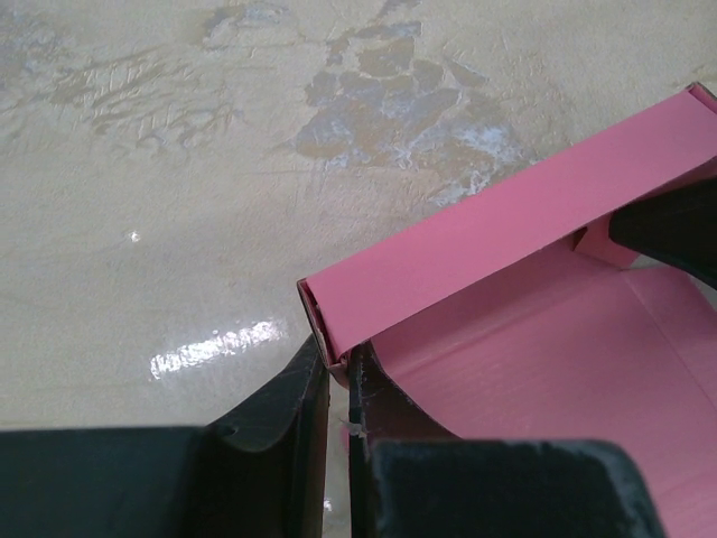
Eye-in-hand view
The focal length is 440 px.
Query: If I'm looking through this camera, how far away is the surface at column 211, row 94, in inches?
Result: 8.4 in
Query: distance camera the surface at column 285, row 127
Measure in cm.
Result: 21.0 cm
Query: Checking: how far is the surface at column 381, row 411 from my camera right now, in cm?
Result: 8.3 cm
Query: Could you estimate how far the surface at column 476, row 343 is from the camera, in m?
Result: 0.184 m
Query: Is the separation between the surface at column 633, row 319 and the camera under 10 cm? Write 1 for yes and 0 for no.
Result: 0
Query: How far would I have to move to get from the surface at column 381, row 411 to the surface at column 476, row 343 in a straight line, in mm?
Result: 110 mm
